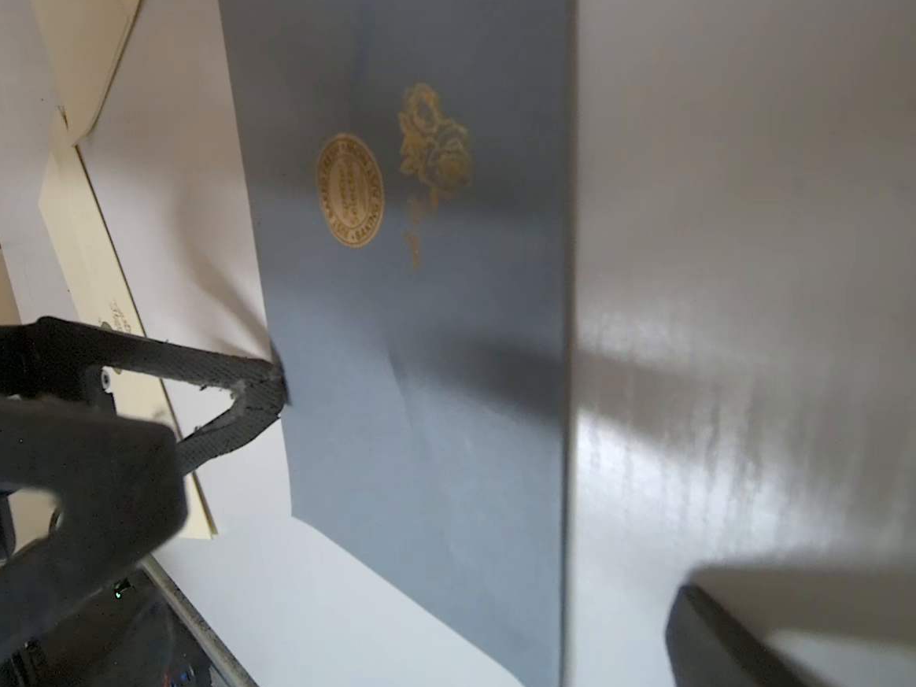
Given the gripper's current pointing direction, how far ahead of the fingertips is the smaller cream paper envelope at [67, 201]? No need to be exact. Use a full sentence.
Measured along the approach axis, the fingertips are short of the smaller cream paper envelope at [67, 201] by 0.24 m.
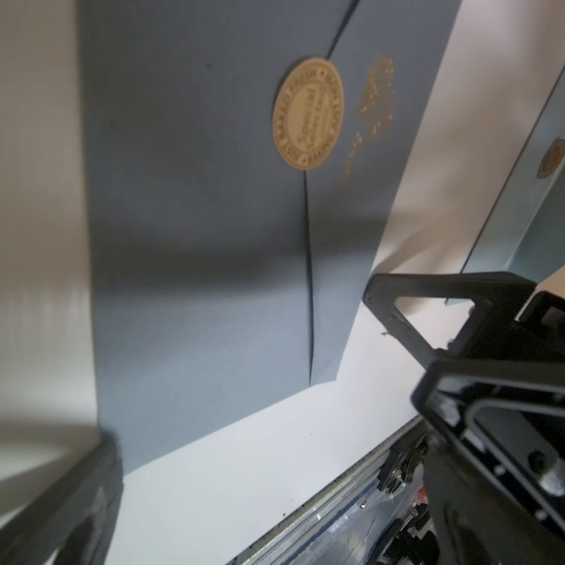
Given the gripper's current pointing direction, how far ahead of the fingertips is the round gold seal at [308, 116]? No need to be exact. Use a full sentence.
Measured along the approach axis, the fingertips are short of the round gold seal at [308, 116] by 0.04 m.
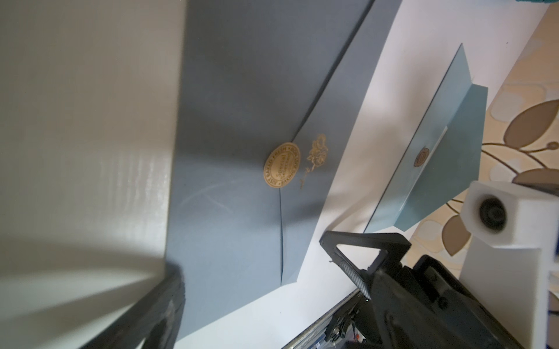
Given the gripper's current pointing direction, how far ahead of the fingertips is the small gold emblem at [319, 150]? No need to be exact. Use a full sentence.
Measured along the approach axis, the fingertips are short of the small gold emblem at [319, 150] by 0.06 m.
